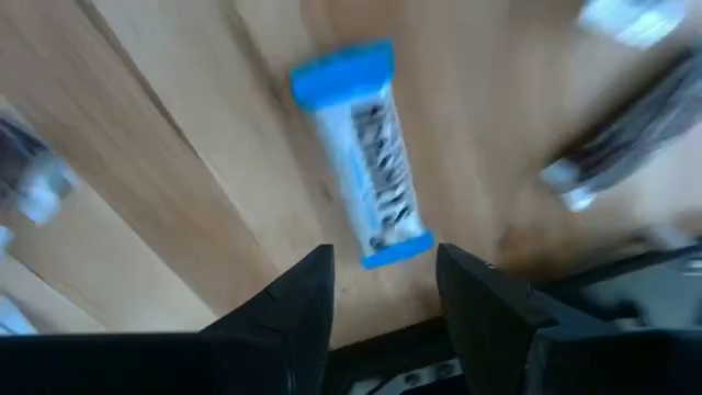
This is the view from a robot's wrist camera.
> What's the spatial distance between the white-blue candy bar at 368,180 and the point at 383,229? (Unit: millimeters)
27
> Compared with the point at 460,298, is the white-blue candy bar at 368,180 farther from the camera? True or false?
True.
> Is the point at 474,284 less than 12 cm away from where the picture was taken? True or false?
True.
